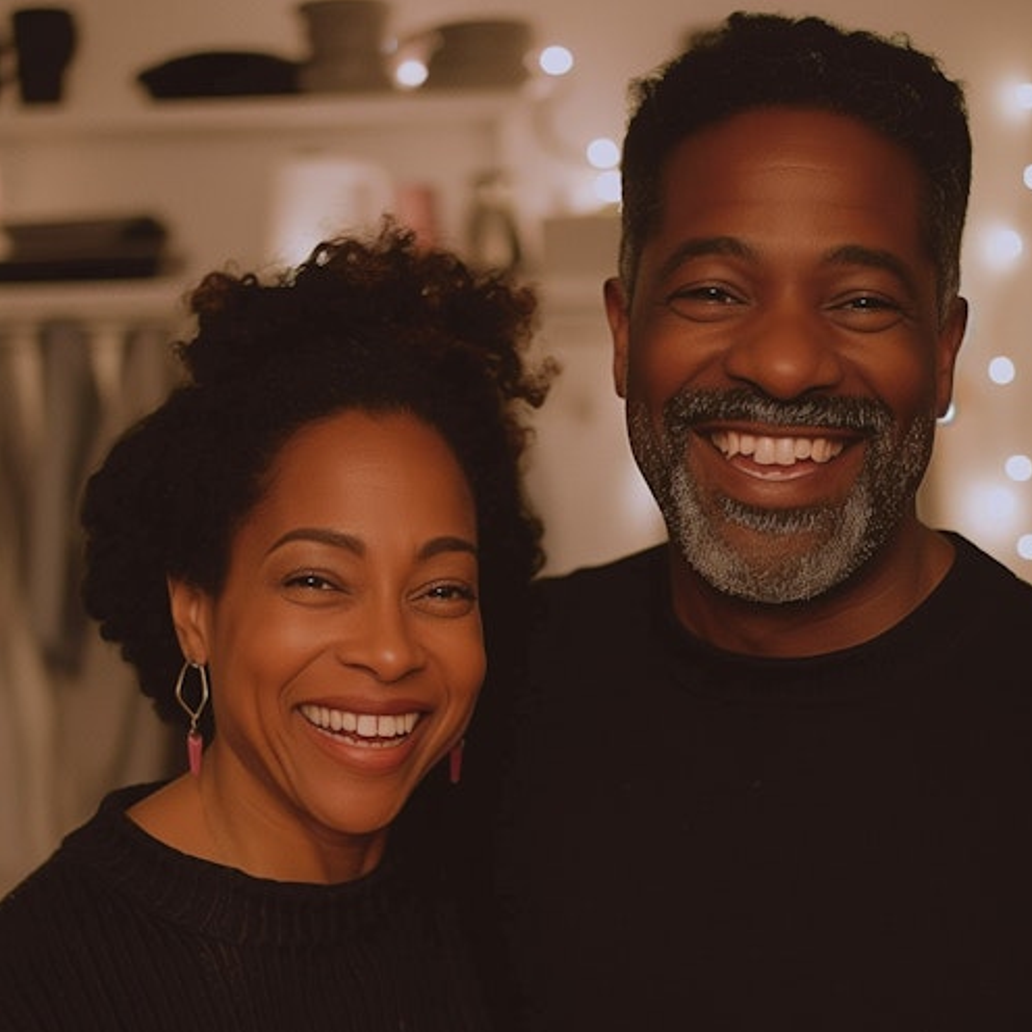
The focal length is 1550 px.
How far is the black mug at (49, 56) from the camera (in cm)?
373.4
